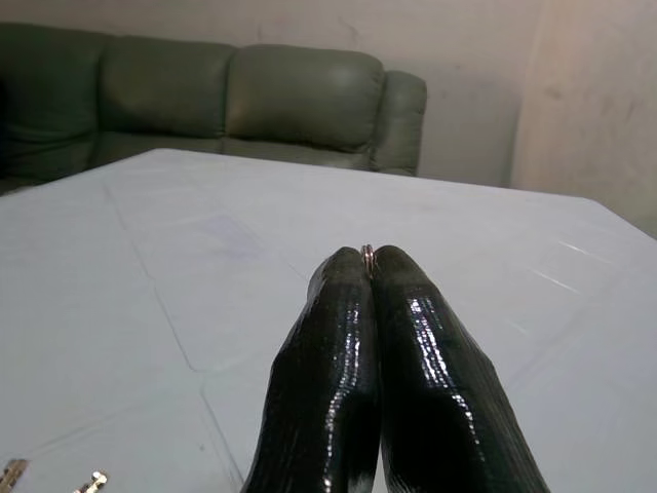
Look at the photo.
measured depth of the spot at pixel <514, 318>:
30.1 cm
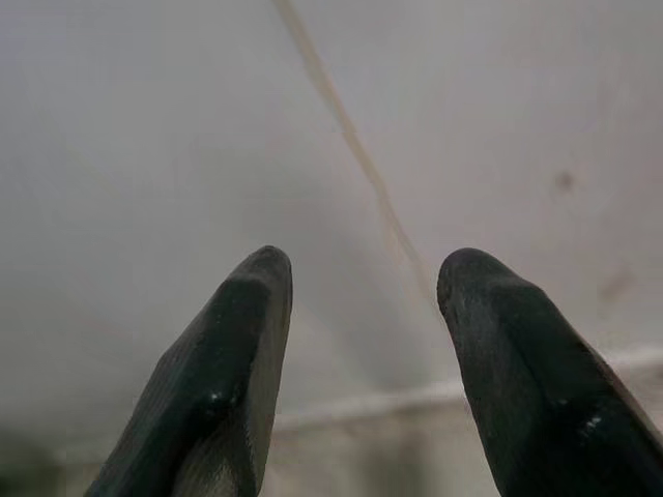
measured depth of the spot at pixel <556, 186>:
31.6 cm
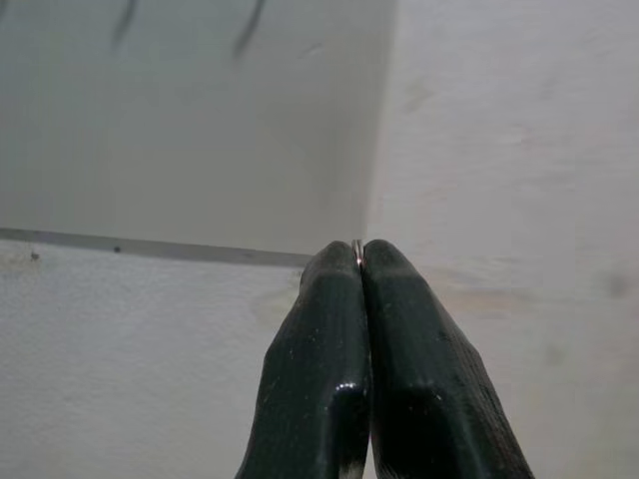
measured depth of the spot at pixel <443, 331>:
6.5 cm
